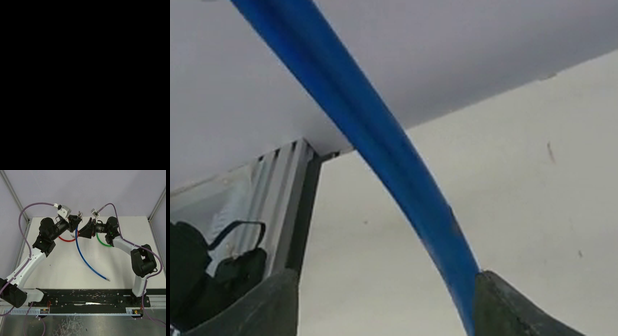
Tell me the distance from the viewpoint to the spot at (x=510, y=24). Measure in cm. 69.1 centimeters
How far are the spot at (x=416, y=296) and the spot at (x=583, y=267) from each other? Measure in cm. 14.9 centimeters
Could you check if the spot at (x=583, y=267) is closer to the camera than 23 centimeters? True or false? false
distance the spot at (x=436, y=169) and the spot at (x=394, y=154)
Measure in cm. 50.7 centimeters
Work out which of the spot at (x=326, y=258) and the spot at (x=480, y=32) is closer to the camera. the spot at (x=326, y=258)
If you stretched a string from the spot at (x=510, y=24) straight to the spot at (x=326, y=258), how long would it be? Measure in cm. 35.2 centimeters
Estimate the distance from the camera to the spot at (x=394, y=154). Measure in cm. 11.9 centimeters
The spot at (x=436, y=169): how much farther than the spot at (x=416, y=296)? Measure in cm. 11.5 centimeters
